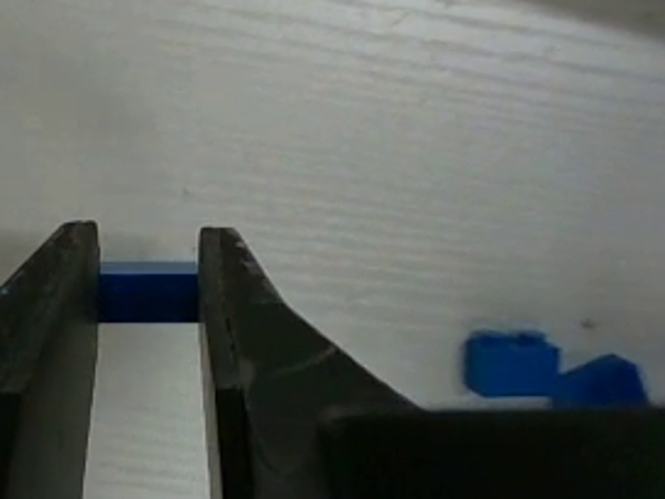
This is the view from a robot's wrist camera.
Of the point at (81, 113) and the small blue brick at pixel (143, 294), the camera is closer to the small blue brick at pixel (143, 294).
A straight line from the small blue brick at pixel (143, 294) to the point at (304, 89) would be 5.6 centimetres long.
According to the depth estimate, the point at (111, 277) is 14.3 centimetres from the camera.
